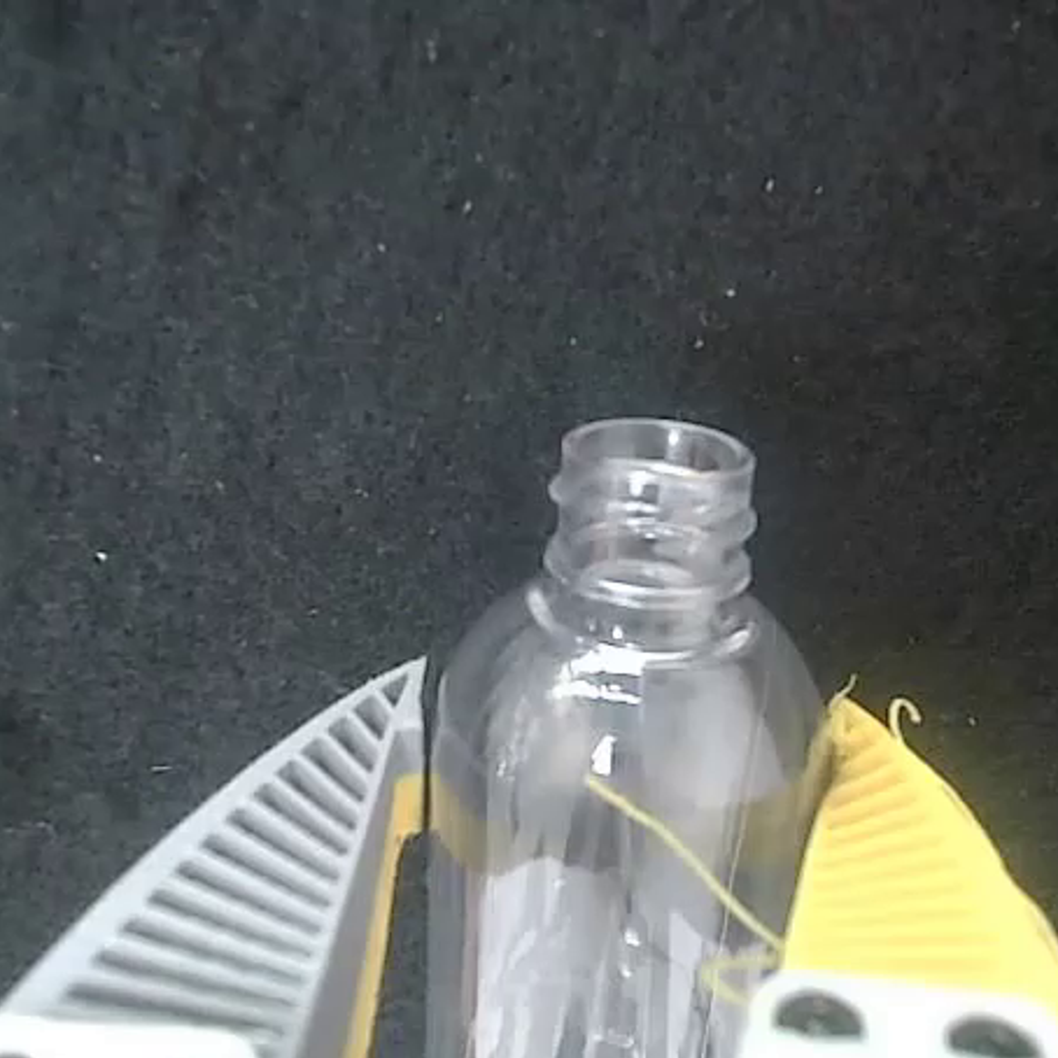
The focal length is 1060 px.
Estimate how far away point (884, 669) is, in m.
0.139
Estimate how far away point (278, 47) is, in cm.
11.5
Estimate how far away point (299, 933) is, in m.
0.088
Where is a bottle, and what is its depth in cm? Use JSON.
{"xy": [628, 763], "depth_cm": 10.0}
